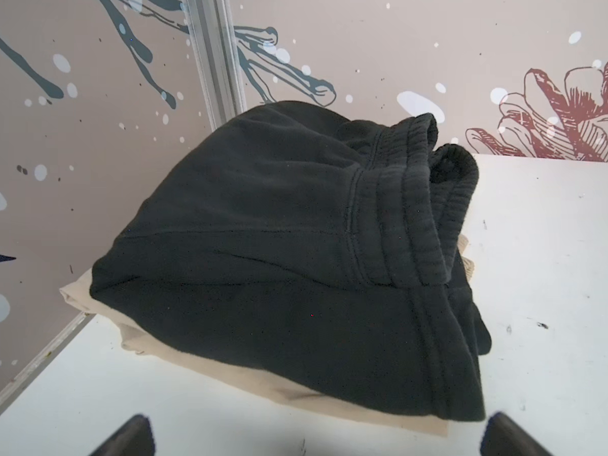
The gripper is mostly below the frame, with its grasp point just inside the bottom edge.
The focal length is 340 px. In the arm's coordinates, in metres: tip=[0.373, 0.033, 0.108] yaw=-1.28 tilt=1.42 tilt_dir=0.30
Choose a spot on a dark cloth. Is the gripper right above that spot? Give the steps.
Dark cloth: pixel (285, 261)
Spot straight below the gripper: below the image
Error right in the image ~ -0.015 m
Error up in the image ~ 0.099 m
Image right, in the arm's axes = (cos(yaw), sin(yaw)) = (cos(-1.28), sin(-1.28)) = (0.287, -0.958)
Image up, in the arm's axes = (-sin(yaw), cos(yaw)) = (0.958, 0.287)
Move = error right * image right + error up * image up = -0.015 * (0.287, -0.958) + 0.099 * (0.958, 0.287) = (0.091, 0.043) m
New position = tip + move = (0.373, 0.033) + (0.091, 0.043) = (0.464, 0.076) m
Length of the move = sqrt(0.091**2 + 0.043**2) = 0.101 m
Lined up (within 0.02 m)? 0.101 >= 0.02, so no
